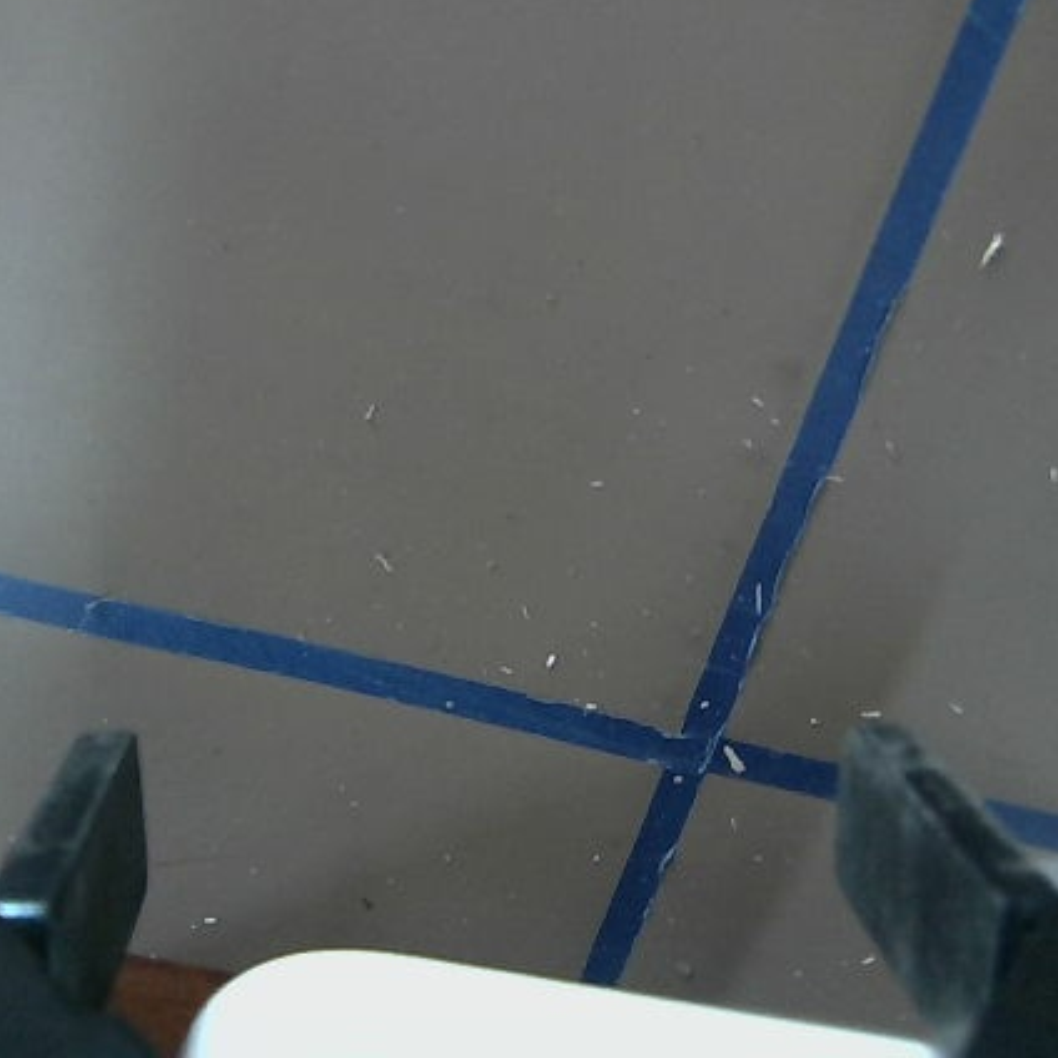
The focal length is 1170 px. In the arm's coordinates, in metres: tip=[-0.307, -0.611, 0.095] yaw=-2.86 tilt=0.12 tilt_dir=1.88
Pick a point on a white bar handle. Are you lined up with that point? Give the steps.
White bar handle: at (550, 1014)
Where the gripper would land: (467, 496)
Error right in the image ~ 0.010 m
Error up in the image ~ -0.055 m
Image right, in the arm's axes = (cos(yaw), sin(yaw)) = (cos(-2.86), sin(-2.86)) = (-0.961, -0.278)
Image up, in the arm's axes = (-sin(yaw), cos(yaw)) = (0.278, -0.961)
Move = error right * image right + error up * image up = 0.010 * (-0.961, -0.278) + (-0.055) * (0.278, -0.961) = (-0.025, 0.050) m
New position = tip + move = (-0.307, -0.611) + (-0.025, 0.050) = (-0.332, -0.561) m
Distance to move = sqrt((-0.025)**2 + 0.050**2) = 0.056 m
Lined up (within 0.02 m)? 0.056 >= 0.02, so no
